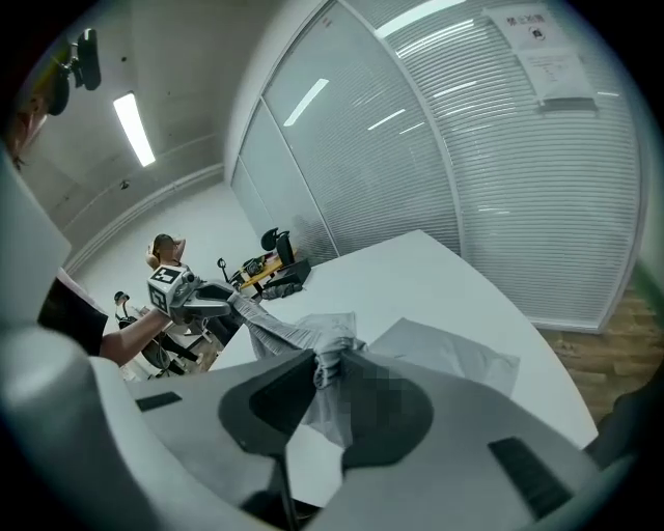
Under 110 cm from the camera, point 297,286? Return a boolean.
True
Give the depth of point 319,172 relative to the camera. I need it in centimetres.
114.4 cm
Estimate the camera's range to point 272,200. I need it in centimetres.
181.4 cm
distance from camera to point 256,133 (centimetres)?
127.7 cm
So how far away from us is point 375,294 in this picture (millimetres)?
504 mm
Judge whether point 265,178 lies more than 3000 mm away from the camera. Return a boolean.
False
